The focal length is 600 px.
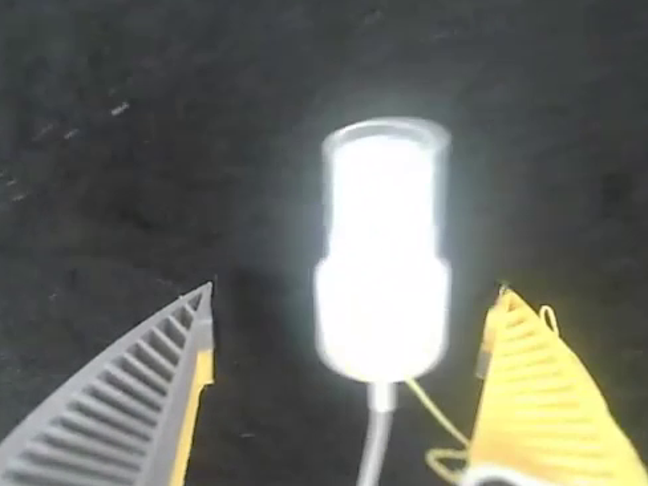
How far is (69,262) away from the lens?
12.5 centimetres

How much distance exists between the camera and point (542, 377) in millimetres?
100

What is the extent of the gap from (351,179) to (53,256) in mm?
67

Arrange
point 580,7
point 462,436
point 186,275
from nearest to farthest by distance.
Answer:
point 580,7 → point 186,275 → point 462,436

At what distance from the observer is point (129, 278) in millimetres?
127

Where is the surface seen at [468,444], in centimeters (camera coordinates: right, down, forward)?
(3.4, 4.7, 14.8)

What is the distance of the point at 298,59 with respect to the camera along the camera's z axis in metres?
0.099

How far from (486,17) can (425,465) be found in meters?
0.107

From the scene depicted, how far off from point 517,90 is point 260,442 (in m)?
0.103

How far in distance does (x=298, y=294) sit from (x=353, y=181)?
0.032 metres

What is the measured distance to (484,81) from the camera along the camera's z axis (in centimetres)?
9.9

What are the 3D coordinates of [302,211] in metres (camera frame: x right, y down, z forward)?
(-0.004, -0.006, 0.115)

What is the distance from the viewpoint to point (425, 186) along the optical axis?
0.106 metres

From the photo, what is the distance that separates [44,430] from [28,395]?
0.074m

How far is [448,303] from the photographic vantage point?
0.408ft

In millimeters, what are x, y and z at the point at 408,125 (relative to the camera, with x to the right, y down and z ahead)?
(14, -20, 104)

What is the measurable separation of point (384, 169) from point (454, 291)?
0.033 meters

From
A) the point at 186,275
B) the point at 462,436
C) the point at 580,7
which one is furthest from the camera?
the point at 462,436

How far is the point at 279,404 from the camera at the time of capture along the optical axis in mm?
144

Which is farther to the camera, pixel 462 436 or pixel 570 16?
pixel 462 436

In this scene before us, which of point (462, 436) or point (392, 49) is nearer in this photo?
point (392, 49)

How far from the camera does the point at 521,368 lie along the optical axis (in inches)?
4.05
